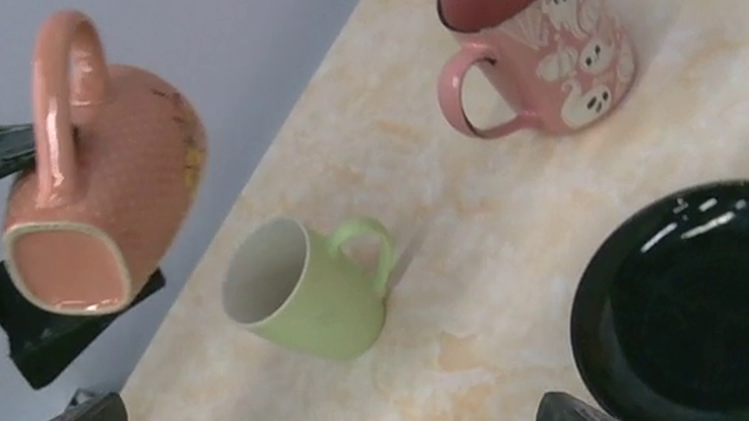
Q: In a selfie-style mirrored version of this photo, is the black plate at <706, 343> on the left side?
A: Yes.
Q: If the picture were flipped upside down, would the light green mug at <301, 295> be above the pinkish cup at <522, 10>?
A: Yes.
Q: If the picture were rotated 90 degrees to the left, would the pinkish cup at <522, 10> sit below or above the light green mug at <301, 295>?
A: Above.
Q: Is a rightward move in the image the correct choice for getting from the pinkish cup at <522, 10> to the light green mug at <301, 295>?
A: No.
